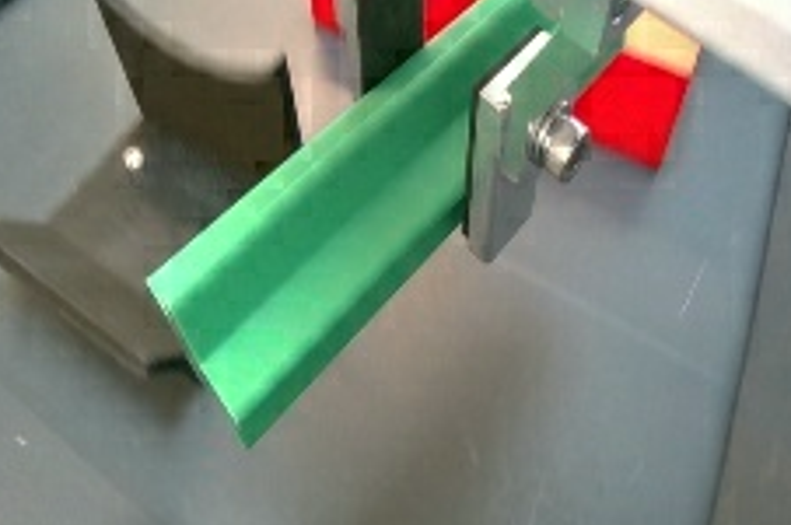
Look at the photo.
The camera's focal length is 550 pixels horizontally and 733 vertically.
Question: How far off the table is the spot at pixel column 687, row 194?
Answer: 0.0 cm

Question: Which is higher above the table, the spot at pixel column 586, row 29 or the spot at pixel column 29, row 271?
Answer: The spot at pixel column 586, row 29

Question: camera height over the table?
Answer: 21.6 cm

